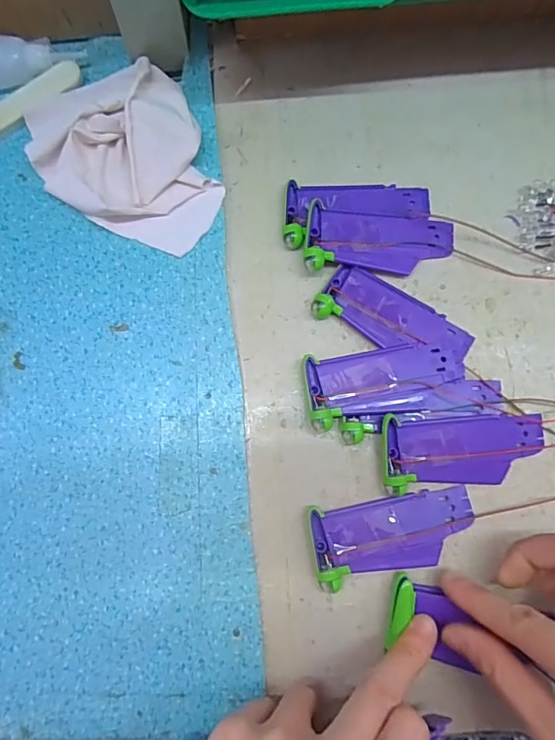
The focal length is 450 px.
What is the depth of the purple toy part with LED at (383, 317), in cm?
26.7
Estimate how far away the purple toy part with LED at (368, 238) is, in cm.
27.2
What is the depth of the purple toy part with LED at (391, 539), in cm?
24.6
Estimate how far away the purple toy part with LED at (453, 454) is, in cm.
25.0
